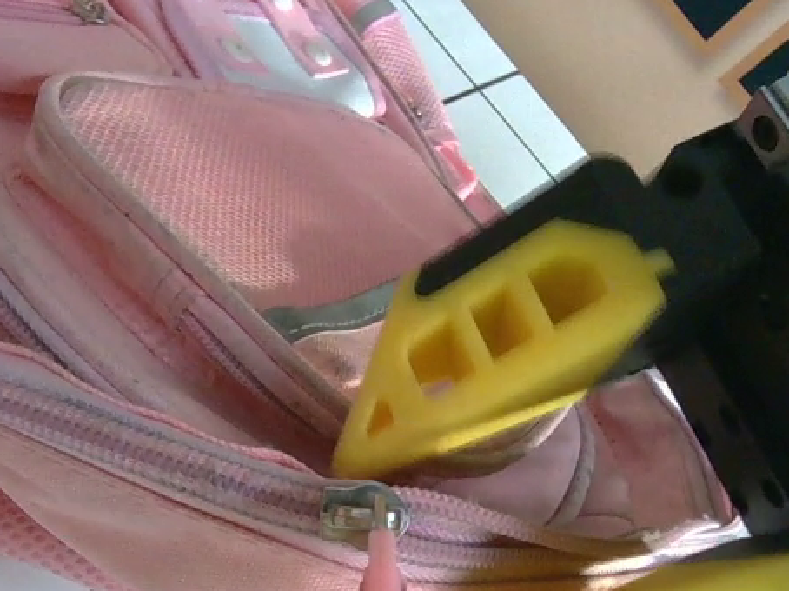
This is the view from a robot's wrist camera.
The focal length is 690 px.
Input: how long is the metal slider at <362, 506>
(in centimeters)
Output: ~1.3 cm
